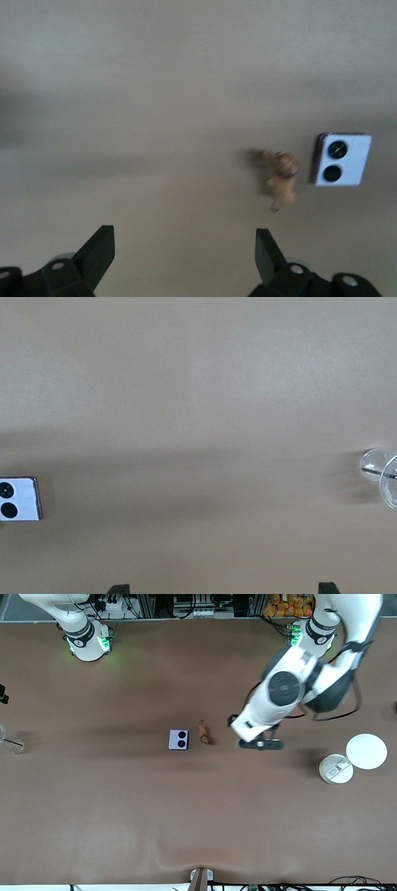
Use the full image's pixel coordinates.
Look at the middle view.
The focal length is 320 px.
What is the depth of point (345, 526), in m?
0.63
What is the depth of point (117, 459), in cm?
60.0
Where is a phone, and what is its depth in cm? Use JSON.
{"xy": [19, 500], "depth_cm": 59.9}
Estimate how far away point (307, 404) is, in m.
0.58
